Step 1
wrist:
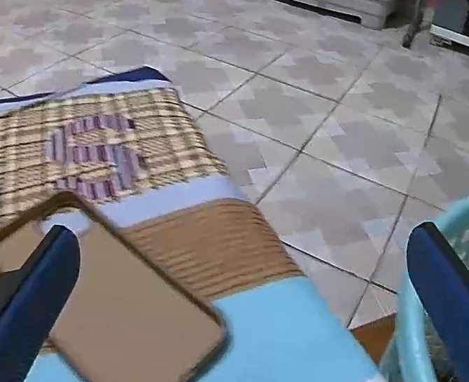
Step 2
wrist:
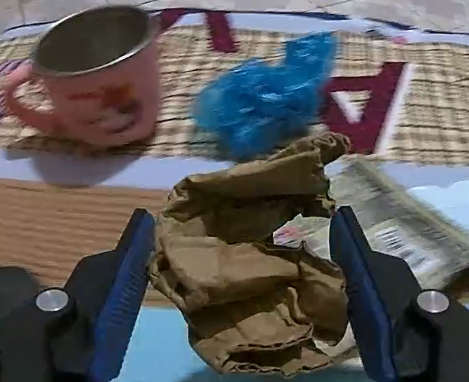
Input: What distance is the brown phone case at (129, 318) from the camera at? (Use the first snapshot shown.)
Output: About 0.22 m.
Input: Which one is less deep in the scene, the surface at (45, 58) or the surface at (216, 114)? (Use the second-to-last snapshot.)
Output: The surface at (216, 114).
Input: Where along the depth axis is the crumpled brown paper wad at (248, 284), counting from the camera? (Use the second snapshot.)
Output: About 0.10 m.
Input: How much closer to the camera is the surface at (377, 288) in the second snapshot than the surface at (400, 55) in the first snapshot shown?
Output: 1.58 m.
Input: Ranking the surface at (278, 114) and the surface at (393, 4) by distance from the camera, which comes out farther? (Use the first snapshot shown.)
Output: The surface at (393, 4).
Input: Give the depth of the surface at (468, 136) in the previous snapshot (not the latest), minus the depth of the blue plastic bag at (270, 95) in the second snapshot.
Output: 0.99 m.
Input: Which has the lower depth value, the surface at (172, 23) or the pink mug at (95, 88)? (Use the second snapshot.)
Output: The pink mug at (95, 88).
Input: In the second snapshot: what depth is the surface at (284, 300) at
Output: About 0.11 m.
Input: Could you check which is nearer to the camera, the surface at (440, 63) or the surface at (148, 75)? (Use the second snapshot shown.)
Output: The surface at (148, 75).
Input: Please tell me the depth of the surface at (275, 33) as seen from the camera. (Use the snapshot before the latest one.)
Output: About 1.72 m.
